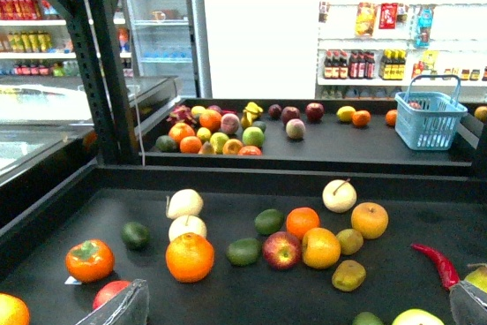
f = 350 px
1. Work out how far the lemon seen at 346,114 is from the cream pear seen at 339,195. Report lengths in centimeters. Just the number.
100.2
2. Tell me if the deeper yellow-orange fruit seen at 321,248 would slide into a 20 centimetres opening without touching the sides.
yes
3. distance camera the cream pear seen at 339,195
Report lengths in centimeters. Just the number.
98.2
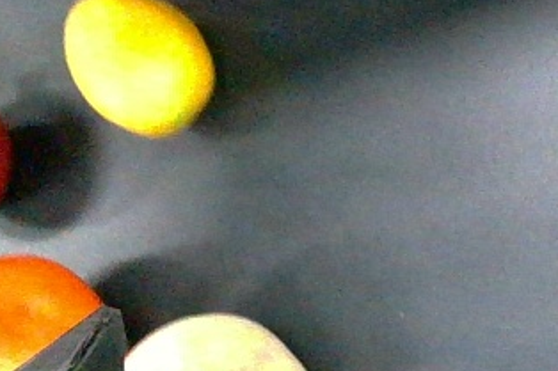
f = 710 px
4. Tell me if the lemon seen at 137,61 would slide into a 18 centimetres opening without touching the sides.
yes
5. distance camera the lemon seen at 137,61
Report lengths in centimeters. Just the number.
29.7
